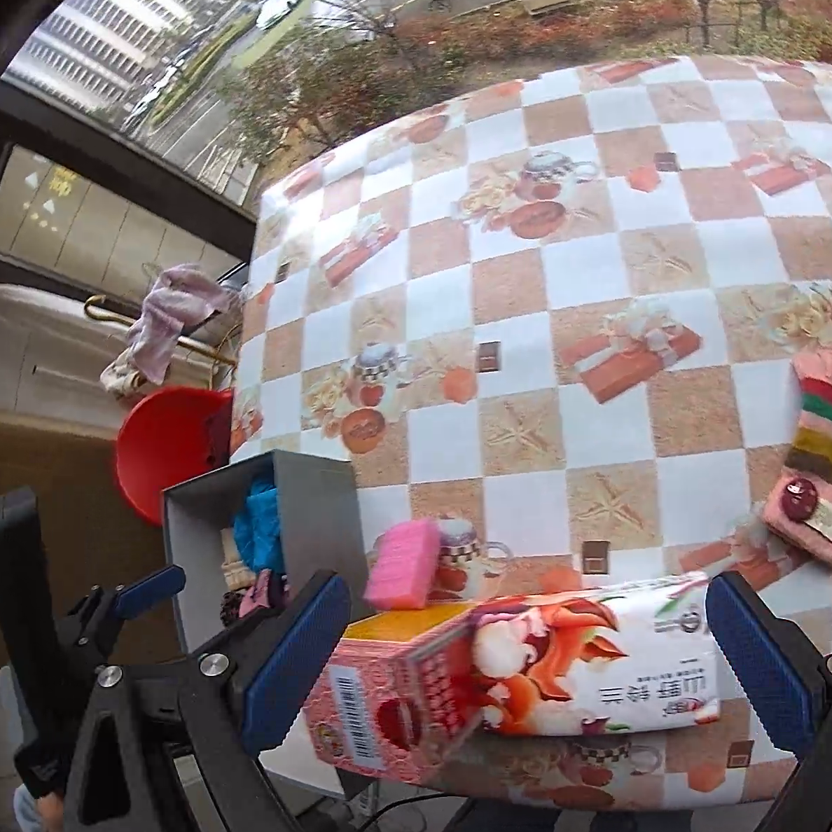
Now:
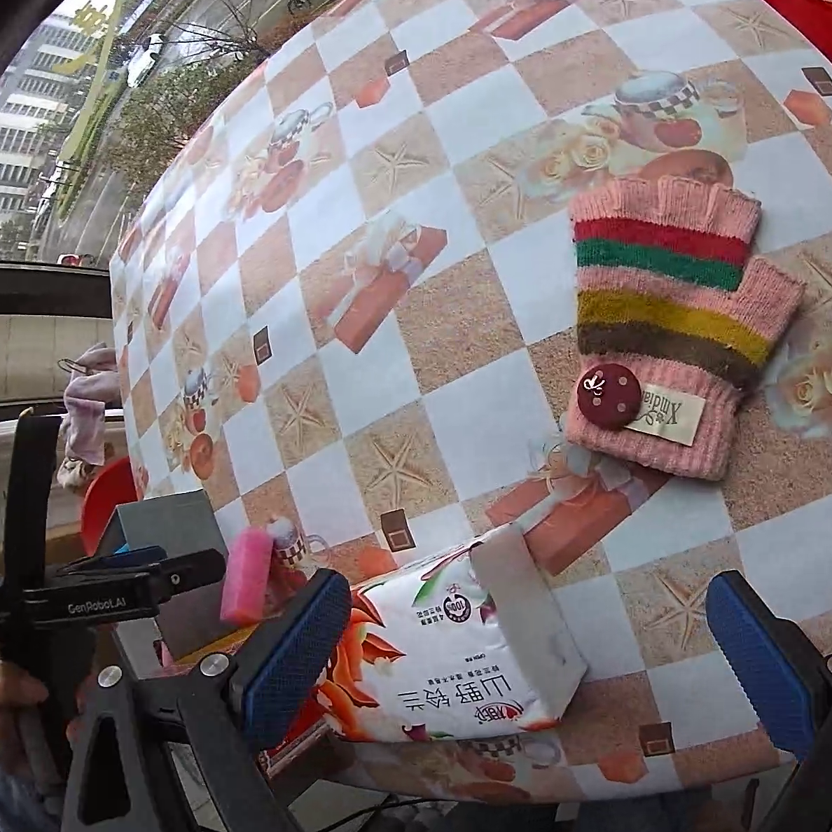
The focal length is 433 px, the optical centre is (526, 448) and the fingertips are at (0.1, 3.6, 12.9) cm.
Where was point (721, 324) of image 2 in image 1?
out of view
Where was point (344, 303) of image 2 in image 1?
[596, 357]
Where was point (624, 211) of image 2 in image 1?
[830, 379]
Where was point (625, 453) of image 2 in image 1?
[797, 538]
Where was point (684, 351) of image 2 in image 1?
out of view
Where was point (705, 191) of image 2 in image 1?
out of view
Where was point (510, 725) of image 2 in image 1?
[688, 718]
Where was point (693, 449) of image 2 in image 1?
out of view
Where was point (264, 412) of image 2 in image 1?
[473, 417]
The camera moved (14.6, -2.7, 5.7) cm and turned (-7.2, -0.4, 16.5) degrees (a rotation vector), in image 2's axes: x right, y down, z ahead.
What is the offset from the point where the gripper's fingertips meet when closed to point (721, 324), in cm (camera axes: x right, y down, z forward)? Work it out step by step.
Same point in image 1: out of view, so can't triangulate
Depth by eye ≈ 17.7 cm
Right of the camera ≈ 8.9 cm
Down from the camera ≈ -5.7 cm
Offset = (right, down, depth) − fingertips = (8.9, -5.7, 17.7) − (0.1, 3.6, 12.9) = (8.8, -9.3, 4.8) cm
Is that point where the fingertips would close? no
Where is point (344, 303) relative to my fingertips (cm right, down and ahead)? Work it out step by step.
Same point in image 1: (596, 357)
Lens distortion: too large to triangulate
Depth by eye ≈ 25.0 cm
Right of the camera ≈ -11.8 cm
Down from the camera ≈ -9.4 cm
Offset = (right, down, depth) − fingertips = (-11.8, -9.4, 25.0) − (0.1, 3.6, 12.9) = (-11.9, -13.0, 12.1) cm
Is that point where the fingertips would close? no
